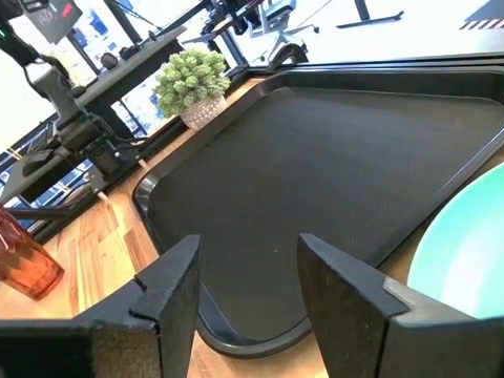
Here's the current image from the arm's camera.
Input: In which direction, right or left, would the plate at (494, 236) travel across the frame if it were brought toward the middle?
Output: Left.
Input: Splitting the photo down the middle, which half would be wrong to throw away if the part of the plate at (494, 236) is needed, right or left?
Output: Right.
